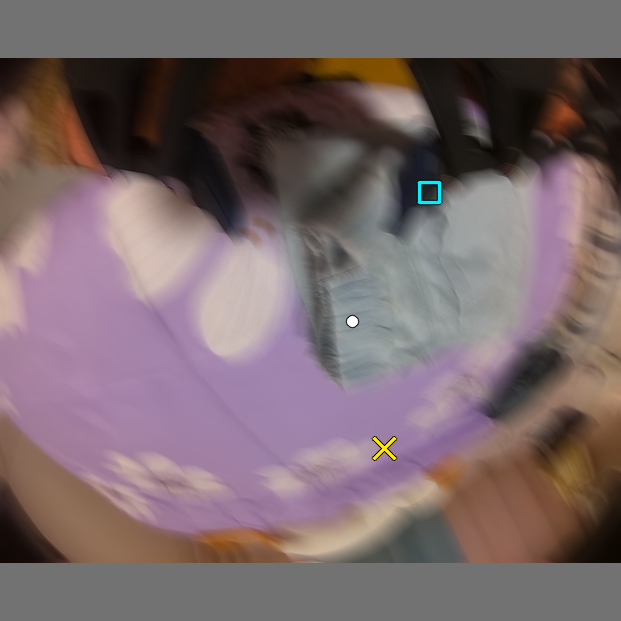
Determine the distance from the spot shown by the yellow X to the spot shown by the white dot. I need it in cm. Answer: 40 centimetres.
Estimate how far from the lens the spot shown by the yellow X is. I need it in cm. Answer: 38 centimetres.
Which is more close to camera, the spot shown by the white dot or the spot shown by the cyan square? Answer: The spot shown by the cyan square.
